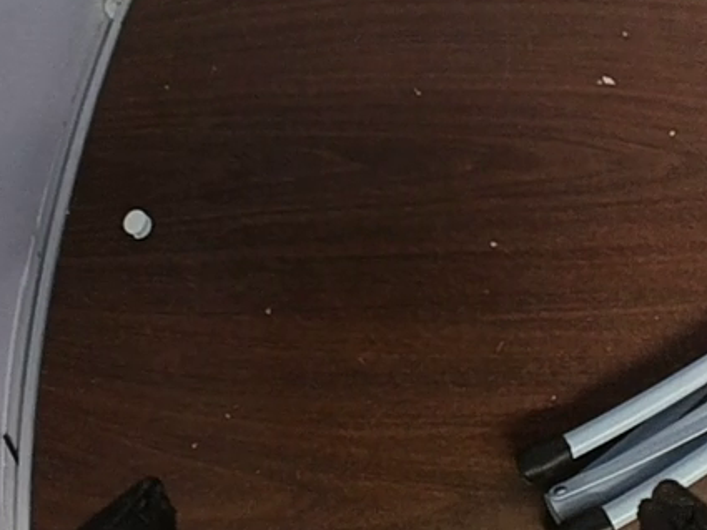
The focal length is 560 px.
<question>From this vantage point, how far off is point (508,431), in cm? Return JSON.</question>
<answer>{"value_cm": 27.3}</answer>
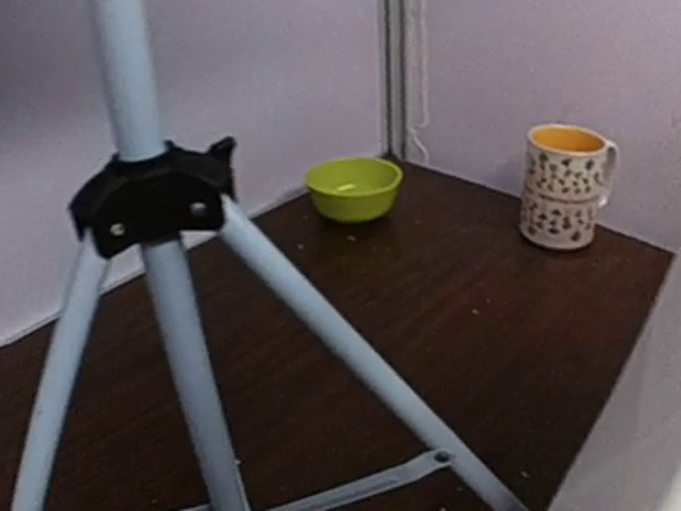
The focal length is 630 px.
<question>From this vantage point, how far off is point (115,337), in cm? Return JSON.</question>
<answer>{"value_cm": 57.1}</answer>
